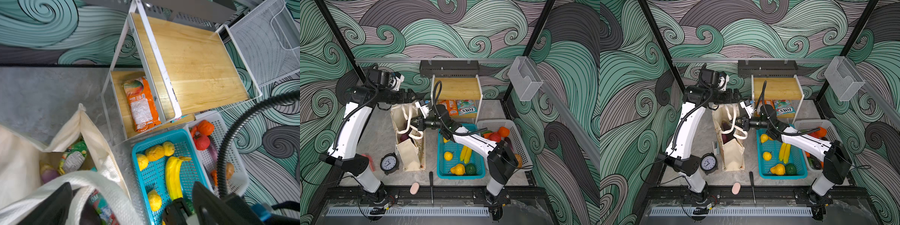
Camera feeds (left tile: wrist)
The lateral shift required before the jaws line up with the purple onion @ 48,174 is 0.20 meters left.
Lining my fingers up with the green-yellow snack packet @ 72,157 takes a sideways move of 0.15 meters left.
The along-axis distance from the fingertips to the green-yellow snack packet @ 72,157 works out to 0.19 meters.
